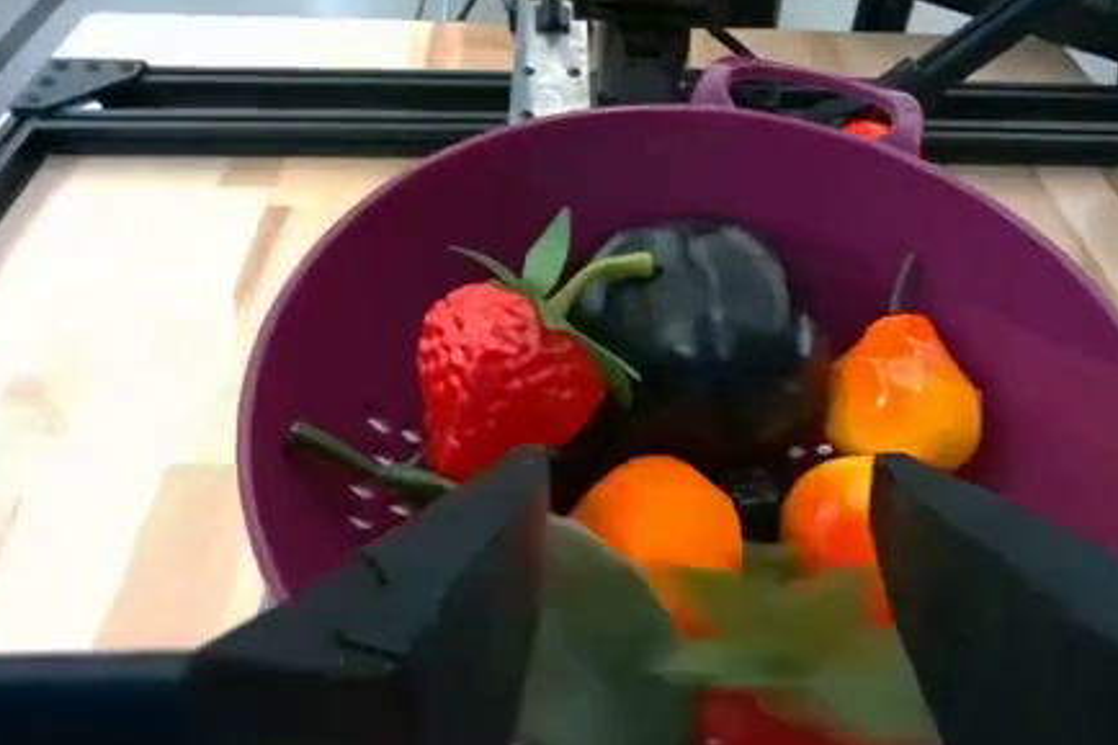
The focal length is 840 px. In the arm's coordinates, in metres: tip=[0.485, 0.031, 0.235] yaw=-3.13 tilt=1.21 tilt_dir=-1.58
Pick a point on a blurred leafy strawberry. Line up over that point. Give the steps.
Blurred leafy strawberry: pixel (771, 717)
Going straight down, the gripper lands at: (693, 621)
Error right in the picture ≈ 0.011 m
Error up in the picture ≈ -0.014 m
Picture right, in the arm's axes = (cos(yaw), sin(yaw)) = (cos(-3.13), sin(-3.13)) = (-1.000, -0.012)
Picture up, in the arm's axes = (-sin(yaw), cos(yaw)) = (0.012, -1.000)
Move = error right × picture right + error up × picture up = 0.011 × (-1.000, -0.012) + (-0.014) × (0.012, -1.000) = (-0.011, 0.014) m
Target = tip + move = (0.485, 0.031) + (-0.011, 0.014) = (0.474, 0.045) m
Length of the move = √((-0.011)² + 0.014²) = 0.018 m
Already lined up (within 0.02 m)? 0.018 < 0.02, so yes
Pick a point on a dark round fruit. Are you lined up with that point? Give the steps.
Dark round fruit: pixel (691, 331)
Going straight down, the gripper lands at: (693, 621)
Error right in the picture ≈ 0.001 m
Error up in the picture ≈ 0.052 m
Picture right, in the arm's axes = (cos(yaw), sin(yaw)) = (cos(-3.13), sin(-3.13)) = (-1.000, -0.012)
Picture up, in the arm's axes = (-sin(yaw), cos(yaw)) = (0.012, -1.000)
Move = error right × picture right + error up × picture up = 0.001 × (-1.000, -0.012) + 0.052 × (0.012, -1.000) = (0.000, -0.052) m
Target = tip + move = (0.485, 0.031) + (0.000, -0.052) = (0.485, -0.021) m
Length of the move = √(0.000² + (-0.052)²) = 0.052 m
Lined up (within 0.02 m)? 0.052 ≥ 0.02, so no
